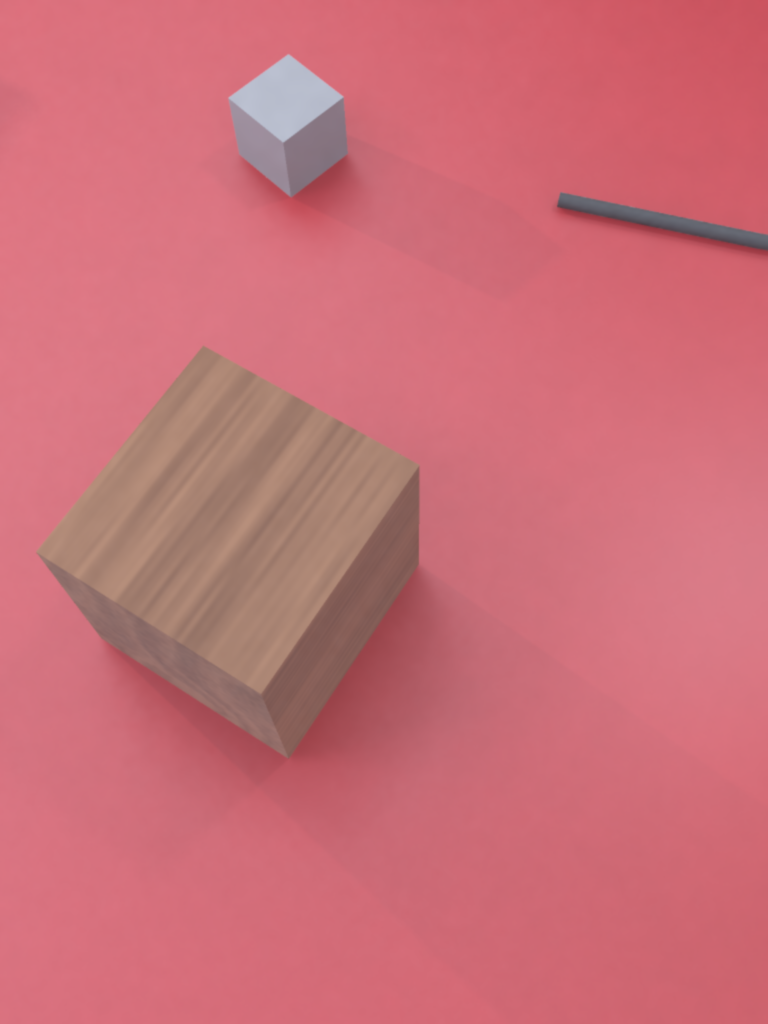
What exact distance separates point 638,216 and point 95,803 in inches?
8.69

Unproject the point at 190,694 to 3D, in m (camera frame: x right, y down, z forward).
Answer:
(-0.048, 0.045, 0.291)

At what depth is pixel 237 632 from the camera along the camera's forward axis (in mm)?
239

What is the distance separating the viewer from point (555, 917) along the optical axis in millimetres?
269

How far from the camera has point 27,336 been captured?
33.7 cm

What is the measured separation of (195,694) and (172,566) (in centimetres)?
5.2

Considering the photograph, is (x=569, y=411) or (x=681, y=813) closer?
(x=681, y=813)

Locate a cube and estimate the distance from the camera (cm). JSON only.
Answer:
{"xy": [289, 125], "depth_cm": 33.7}

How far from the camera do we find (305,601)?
0.792 ft

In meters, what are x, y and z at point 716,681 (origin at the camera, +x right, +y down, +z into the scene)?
(0.082, 0.042, 0.291)

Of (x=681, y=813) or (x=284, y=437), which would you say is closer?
(x=284, y=437)

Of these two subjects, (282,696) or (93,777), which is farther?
(93,777)

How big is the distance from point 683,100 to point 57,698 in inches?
10.14

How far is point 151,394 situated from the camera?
0.328m

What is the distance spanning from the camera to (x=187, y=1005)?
0.263 meters

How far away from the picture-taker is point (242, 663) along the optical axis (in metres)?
0.236

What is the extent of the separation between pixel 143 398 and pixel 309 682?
0.107m

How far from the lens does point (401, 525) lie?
0.876 ft
